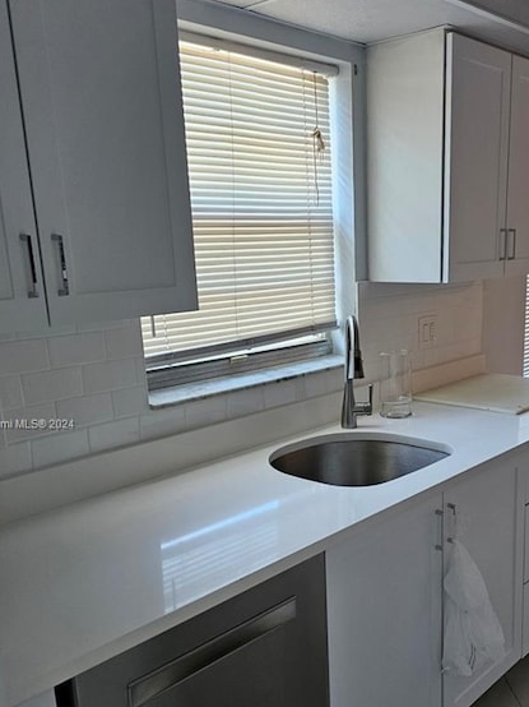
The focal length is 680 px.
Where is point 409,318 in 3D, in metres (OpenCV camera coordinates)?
(0.60, -0.14, 2.82)

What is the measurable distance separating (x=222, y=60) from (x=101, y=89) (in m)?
0.83

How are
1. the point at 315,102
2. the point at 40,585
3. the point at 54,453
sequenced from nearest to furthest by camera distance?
the point at 40,585 → the point at 54,453 → the point at 315,102

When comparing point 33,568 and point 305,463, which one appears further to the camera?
point 305,463

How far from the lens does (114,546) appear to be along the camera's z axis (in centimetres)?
152

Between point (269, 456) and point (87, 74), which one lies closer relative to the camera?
point (87, 74)

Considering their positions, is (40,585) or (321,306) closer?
(40,585)

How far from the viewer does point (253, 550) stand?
1.44m

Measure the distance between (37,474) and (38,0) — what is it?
1030 mm

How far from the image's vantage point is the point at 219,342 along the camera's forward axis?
2.27 meters

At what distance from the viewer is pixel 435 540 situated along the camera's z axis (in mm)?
1823

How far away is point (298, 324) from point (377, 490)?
0.92 meters

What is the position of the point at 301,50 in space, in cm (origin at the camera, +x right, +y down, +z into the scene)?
(13, -98, 234)

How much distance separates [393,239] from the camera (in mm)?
2559

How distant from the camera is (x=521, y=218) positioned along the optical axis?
2.75 m

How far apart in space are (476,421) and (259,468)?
86 centimetres

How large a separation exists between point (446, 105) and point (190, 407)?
4.37ft

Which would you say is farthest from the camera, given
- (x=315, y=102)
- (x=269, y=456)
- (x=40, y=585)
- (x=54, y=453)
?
(x=315, y=102)

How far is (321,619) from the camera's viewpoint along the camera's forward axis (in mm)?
1505

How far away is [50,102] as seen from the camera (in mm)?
1409

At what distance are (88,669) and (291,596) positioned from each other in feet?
1.55

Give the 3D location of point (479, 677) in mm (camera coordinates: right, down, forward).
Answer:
(697, 1046, 2075)

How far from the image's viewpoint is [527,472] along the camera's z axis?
2.17 meters
